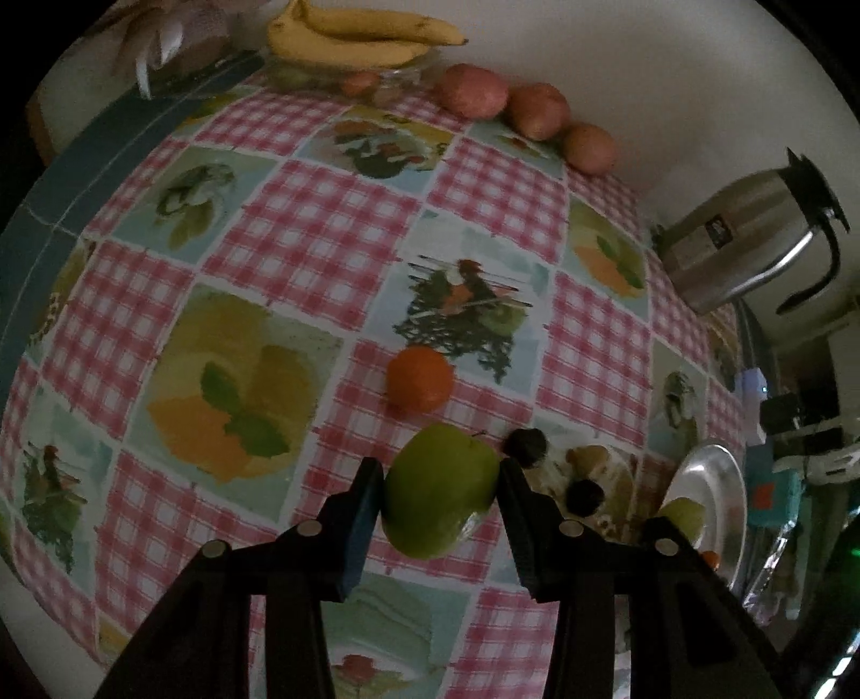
Width of the orange at [419, 379] please. Answer in a sentence. -> The real-world width of the orange at [419, 379] is close to 1.5 inches.
What's the distance between the orange at [419, 379] and the steel kettle at [703, 256]? Answer in a sentence. -> From the orange at [419, 379] to the steel kettle at [703, 256] it is 14.6 inches.
